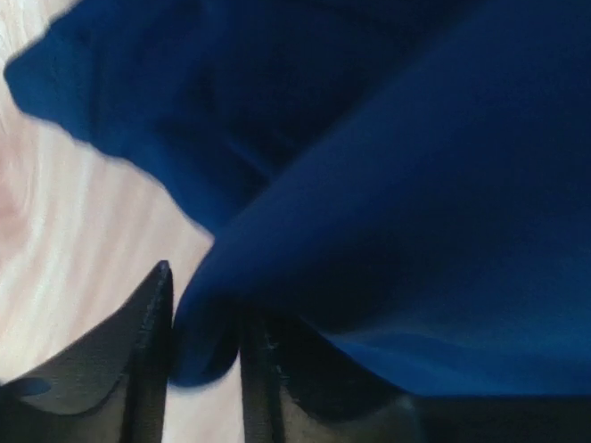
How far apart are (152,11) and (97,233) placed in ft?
0.339

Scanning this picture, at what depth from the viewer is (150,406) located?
0.081m

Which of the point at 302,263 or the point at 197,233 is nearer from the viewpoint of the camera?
the point at 302,263

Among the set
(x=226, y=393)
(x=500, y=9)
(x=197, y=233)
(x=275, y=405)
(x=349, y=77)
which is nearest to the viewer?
(x=275, y=405)

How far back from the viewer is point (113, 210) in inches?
8.90

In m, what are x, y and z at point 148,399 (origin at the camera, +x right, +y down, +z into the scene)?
(-0.021, 0.025, 0.081)

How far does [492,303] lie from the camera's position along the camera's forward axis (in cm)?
15.7

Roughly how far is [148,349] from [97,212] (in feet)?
0.507

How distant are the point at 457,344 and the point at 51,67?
6.21 inches

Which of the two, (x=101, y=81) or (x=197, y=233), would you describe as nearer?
(x=101, y=81)

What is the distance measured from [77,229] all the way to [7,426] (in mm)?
218

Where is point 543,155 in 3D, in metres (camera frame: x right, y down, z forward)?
(0.057, -0.016, 0.145)

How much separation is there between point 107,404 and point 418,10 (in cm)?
12.9

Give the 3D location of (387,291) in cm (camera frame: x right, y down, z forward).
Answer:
(2.0, 1.6, 13.8)

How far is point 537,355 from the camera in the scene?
175mm

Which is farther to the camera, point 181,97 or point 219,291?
point 181,97

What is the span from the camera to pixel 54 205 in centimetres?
23.5

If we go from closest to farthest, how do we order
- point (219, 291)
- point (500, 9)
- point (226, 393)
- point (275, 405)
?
1. point (275, 405)
2. point (219, 291)
3. point (500, 9)
4. point (226, 393)

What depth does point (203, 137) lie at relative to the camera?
7.00 inches

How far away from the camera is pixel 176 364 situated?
0.117 metres

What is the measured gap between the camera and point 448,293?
0.497ft

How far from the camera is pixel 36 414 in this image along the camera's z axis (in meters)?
0.039

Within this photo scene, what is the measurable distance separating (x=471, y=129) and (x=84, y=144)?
0.454ft
